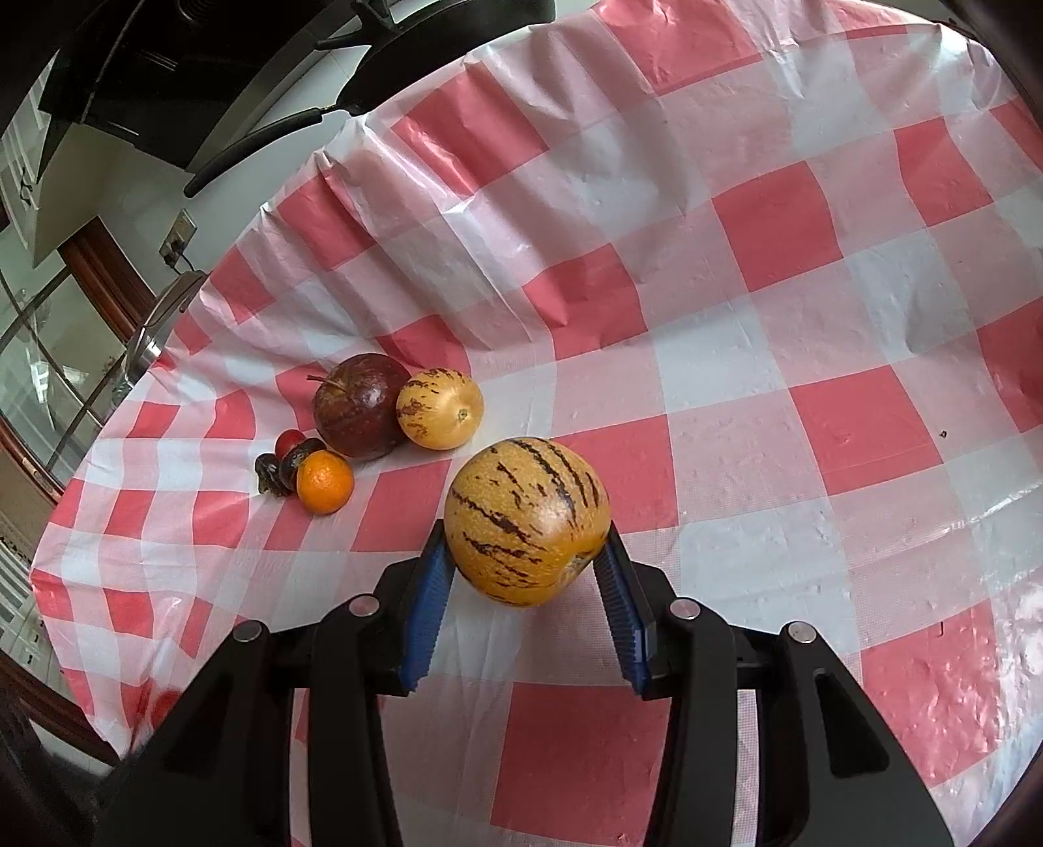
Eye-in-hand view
Operator: Does the dark red apple near (360, 414) need to be pushed right or left to be horizontally centred in the photo?
Robot: right
Operator: Should the small orange mandarin near (324, 481) be moved right or left so that it lands in the horizontal middle of the photo?
Robot: right
Operator: Does the width of the small yellow striped melon near (440, 409) exceed 30 mm?
Robot: Yes
